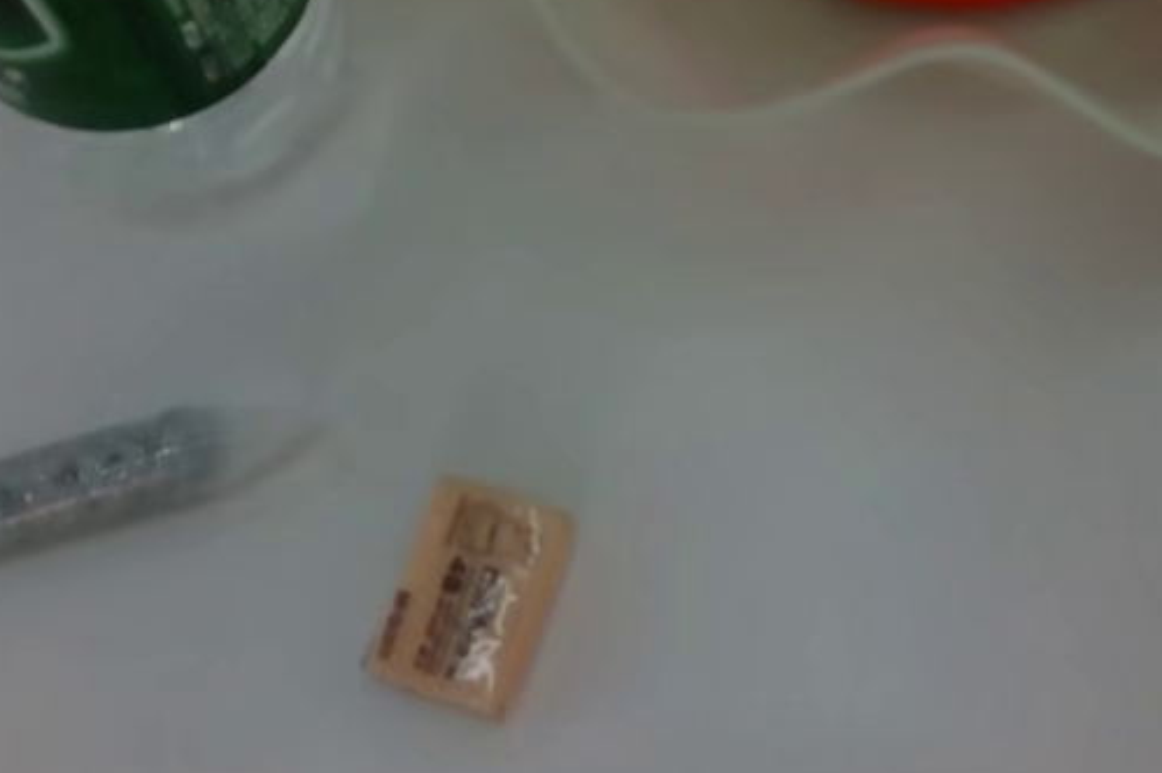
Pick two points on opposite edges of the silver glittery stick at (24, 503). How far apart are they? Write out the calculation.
Physical size ≈ 1.4 cm
Edges: (10, 456), (37, 545)
Size in the image = √((37 − 10)² + (545 − 456)²) = 93 px
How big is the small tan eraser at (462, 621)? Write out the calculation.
Physical size ≈ 3.3 cm
Edges: (433, 699), (513, 493)
Size in the image = √((513 − 433)² + (699 − 493)²) = 221 px
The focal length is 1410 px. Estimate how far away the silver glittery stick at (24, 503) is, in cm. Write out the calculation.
Depth = focal length × physical size ÷ size in the image = 1410 × 1.4 ÷ 93 = 21.2 cm
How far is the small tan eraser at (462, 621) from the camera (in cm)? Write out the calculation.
Depth = focal length × physical size ÷ size in the image = 1410 × 3.3 ÷ 221 = 21.1 cm
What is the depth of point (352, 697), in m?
0.21
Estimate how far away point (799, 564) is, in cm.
21.3
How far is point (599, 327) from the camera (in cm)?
22.6
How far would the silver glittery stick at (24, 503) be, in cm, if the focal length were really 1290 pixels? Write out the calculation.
Depth = focal length × physical size ÷ size in the image = 1290 × 1.4 ÷ 93 = 19.4 cm
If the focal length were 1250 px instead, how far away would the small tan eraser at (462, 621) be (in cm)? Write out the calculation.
Depth = focal length × physical size ÷ size in the image = 1250 × 3.3 ÷ 221 = 18.7 cm
